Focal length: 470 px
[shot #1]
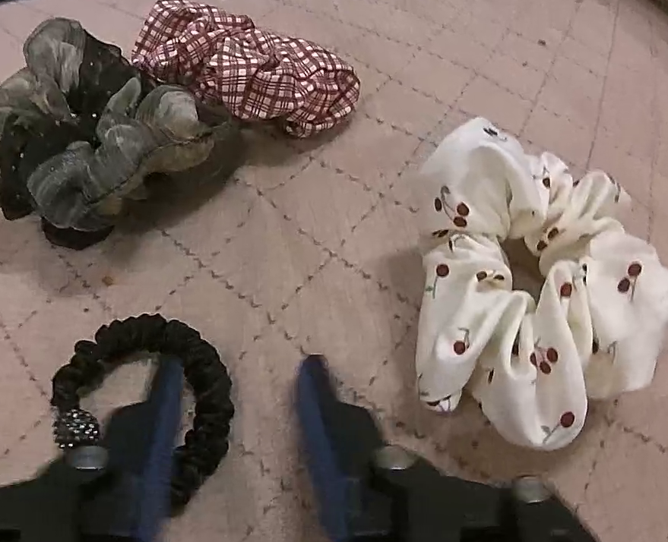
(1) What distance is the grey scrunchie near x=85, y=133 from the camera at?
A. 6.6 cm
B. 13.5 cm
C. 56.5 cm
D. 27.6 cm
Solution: B
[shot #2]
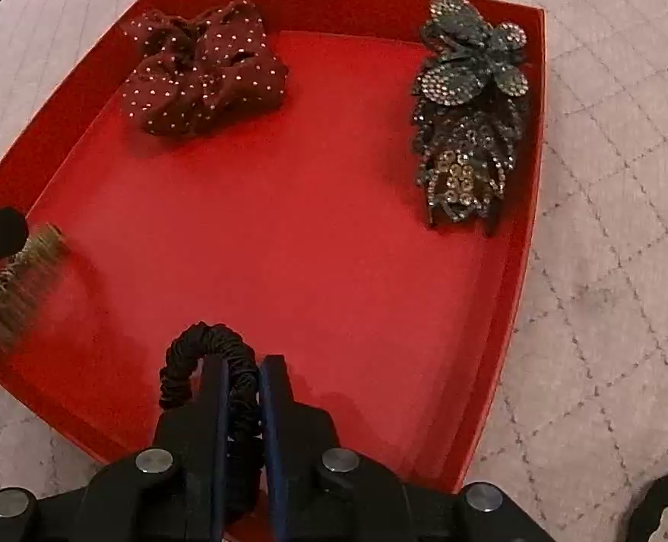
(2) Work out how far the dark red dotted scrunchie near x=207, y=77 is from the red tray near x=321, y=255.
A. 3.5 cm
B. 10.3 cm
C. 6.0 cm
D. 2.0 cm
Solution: B
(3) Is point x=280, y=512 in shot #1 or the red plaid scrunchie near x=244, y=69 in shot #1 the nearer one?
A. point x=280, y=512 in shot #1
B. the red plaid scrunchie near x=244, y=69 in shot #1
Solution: A
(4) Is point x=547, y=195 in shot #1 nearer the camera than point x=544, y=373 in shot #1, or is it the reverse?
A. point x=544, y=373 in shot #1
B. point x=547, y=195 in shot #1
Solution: A
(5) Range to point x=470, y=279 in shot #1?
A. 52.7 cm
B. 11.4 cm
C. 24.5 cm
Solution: B
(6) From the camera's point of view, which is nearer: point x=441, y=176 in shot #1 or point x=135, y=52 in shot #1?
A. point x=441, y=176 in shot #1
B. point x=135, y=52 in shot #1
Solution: A
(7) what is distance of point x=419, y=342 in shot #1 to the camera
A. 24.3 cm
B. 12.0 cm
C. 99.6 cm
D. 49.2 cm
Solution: B
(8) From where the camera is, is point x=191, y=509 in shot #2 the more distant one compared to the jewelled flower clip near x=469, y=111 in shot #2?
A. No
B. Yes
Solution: A
